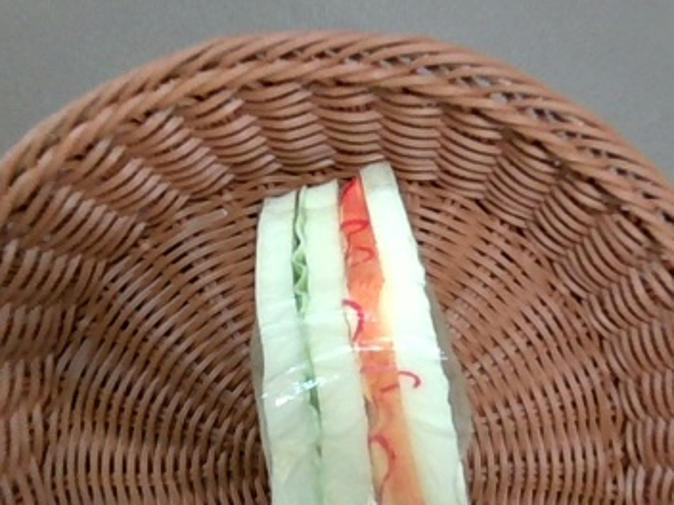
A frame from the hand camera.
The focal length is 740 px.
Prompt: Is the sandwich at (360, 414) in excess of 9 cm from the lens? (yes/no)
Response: yes

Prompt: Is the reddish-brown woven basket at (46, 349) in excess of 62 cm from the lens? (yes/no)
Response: no

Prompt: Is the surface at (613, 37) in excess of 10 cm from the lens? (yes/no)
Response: yes

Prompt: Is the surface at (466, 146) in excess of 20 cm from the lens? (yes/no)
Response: yes

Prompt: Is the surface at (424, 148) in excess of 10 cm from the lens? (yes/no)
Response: yes

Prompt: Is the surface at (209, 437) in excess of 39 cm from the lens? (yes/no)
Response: no

